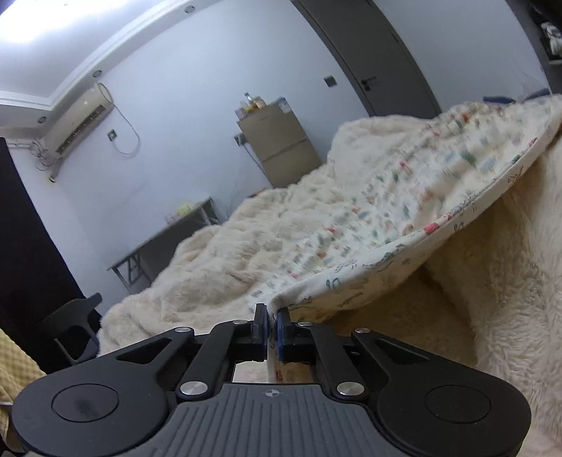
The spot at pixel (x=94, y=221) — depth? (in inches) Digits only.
82.0
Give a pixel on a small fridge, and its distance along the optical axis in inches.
(x=281, y=144), 64.7 inches
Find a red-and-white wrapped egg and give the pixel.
not found
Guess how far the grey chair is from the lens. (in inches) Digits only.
38.3
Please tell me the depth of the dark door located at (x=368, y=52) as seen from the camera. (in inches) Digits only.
64.4
